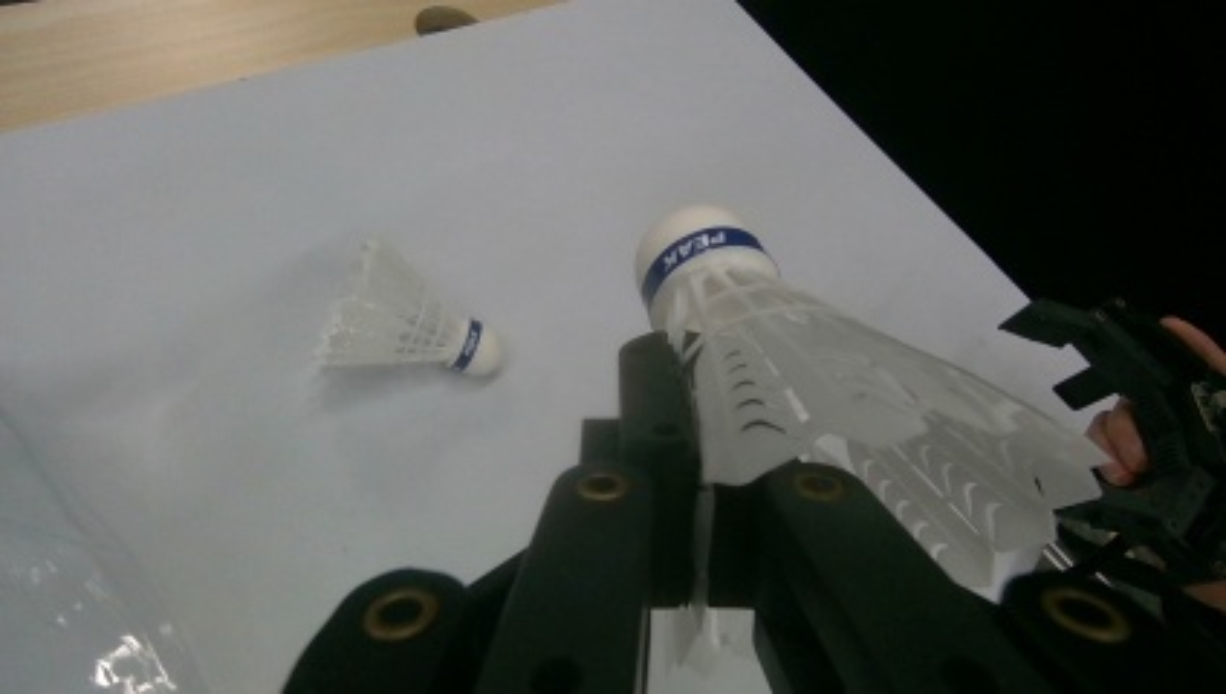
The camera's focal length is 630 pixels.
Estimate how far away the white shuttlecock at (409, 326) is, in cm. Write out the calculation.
Actual size ≈ 7.5 cm
Edge pixels: (346, 298), (496, 366)
Size in pixels = √((496 − 346)² + (366 − 298)²) = 165 px
Depth = focal length × actual size ÷ size in pixels = 630 × 7.5 ÷ 165 = 28.6 cm
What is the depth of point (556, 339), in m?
0.336
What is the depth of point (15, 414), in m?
0.239
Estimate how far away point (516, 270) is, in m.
0.346
